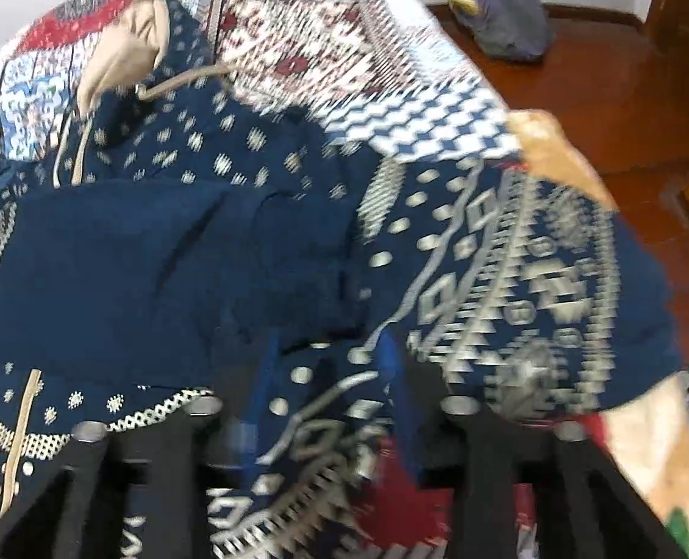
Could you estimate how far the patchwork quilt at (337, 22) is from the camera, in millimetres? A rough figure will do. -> 349 mm
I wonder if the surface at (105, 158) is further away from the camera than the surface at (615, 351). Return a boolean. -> true
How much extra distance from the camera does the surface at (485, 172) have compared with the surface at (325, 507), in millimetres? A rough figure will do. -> 74 mm
